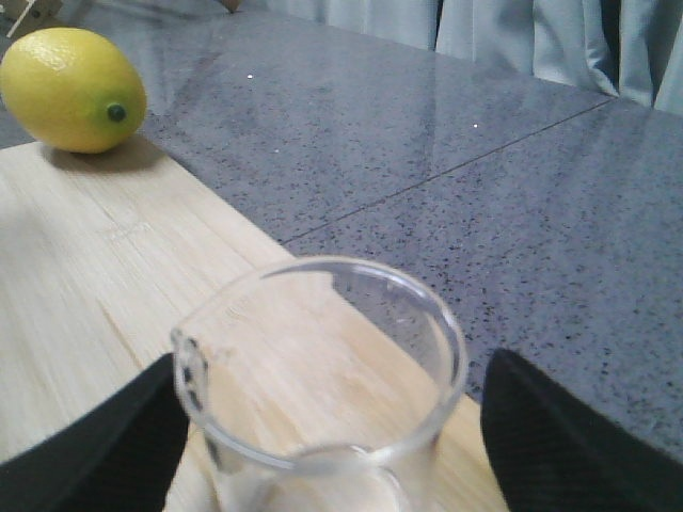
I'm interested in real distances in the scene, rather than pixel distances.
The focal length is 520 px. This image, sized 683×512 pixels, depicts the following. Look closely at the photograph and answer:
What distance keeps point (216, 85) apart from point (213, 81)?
0.47 inches

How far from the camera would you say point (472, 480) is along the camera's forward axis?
133 mm

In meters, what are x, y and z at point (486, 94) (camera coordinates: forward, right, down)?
(0.441, 0.118, -0.126)

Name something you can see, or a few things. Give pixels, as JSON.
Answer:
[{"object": "beaker", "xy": [320, 362]}]

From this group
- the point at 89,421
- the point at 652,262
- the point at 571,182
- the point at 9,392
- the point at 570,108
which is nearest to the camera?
the point at 89,421

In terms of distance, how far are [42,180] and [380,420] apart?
223 millimetres

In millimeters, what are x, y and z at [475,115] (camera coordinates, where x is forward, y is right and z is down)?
(402, 100, -99)

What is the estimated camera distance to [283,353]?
0.17 meters

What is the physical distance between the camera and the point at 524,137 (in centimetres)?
36.6

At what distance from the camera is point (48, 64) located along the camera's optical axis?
0.840ft

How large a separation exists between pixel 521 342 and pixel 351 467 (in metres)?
0.09

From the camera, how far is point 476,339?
201mm

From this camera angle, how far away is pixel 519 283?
23.0 centimetres

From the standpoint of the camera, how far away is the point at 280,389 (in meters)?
0.16

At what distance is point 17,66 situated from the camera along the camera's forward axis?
0.26 m

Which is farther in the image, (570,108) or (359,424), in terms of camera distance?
(570,108)

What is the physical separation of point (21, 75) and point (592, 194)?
305 mm

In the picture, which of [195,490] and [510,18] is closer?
[195,490]
